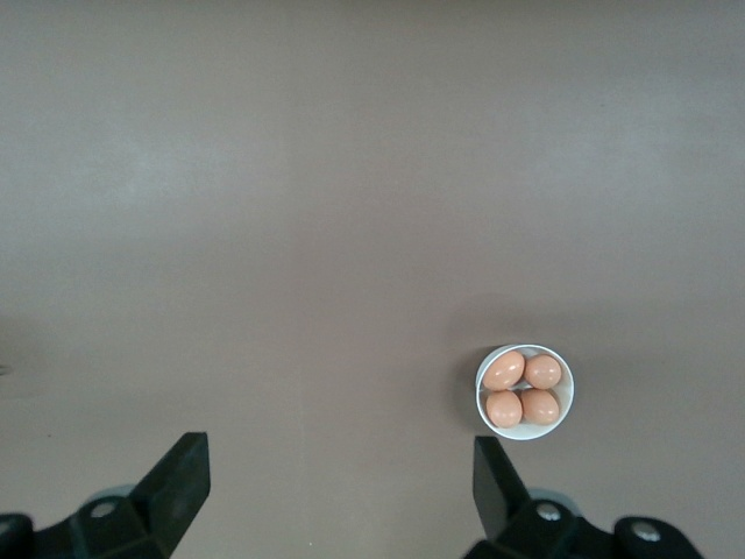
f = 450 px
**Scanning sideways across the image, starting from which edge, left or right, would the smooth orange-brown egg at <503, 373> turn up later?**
Left.

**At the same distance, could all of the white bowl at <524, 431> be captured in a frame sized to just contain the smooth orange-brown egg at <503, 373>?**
No.

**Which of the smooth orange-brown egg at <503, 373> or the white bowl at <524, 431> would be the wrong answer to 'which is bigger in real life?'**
The smooth orange-brown egg.

